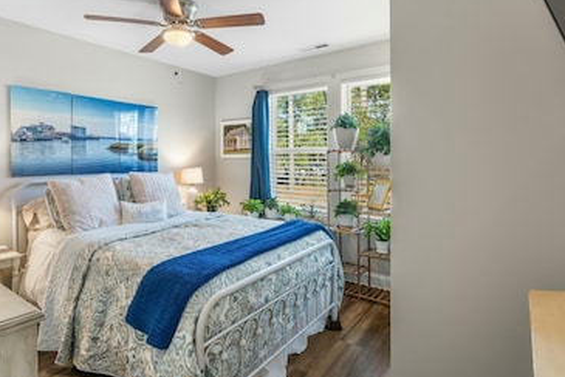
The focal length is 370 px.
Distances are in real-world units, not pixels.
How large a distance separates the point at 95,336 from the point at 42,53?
2.55m

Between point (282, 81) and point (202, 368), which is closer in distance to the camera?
point (202, 368)

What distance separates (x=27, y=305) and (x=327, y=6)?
9.33 ft

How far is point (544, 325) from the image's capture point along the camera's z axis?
1.20 m

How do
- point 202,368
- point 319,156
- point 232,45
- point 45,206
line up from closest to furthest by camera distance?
point 202,368
point 45,206
point 232,45
point 319,156

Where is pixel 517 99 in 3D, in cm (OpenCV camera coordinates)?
(90, -36, 163)

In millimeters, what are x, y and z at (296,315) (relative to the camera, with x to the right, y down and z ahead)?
(54, 810, 2486)

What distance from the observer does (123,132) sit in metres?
3.76

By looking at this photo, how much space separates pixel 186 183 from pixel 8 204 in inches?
78.6

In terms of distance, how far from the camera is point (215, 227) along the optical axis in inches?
121

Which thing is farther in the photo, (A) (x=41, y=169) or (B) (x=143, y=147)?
(B) (x=143, y=147)

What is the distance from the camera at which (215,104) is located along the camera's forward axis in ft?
16.7

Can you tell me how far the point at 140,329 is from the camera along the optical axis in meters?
1.79

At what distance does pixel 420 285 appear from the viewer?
187 cm

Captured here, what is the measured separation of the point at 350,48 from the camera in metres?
4.08

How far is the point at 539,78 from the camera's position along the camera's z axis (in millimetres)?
1588

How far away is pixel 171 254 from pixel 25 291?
1.48 m

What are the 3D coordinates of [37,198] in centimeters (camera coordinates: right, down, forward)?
(-219, 9, 297)

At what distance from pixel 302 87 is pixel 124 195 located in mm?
2409

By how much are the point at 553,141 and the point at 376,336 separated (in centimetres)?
192

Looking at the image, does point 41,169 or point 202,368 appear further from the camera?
point 41,169

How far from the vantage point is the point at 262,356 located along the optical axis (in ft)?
7.06

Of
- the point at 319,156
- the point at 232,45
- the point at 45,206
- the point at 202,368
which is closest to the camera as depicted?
the point at 202,368
